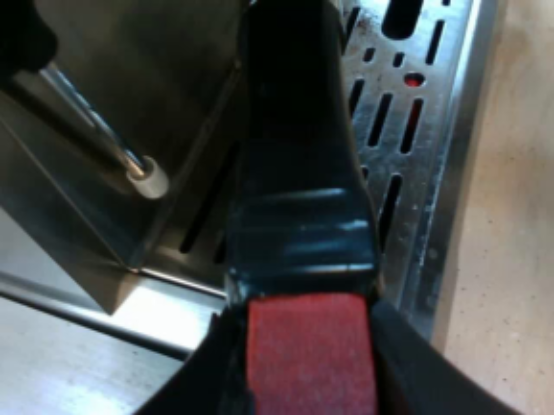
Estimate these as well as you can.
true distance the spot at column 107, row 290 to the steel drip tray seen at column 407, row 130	155 mm
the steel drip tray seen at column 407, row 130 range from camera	255 mm
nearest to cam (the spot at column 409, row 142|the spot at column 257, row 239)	the spot at column 257, row 239
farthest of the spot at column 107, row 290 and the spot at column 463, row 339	the spot at column 463, row 339
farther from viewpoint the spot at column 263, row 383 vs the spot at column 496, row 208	the spot at column 496, row 208
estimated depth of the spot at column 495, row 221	285 mm
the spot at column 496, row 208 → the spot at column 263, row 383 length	242 mm
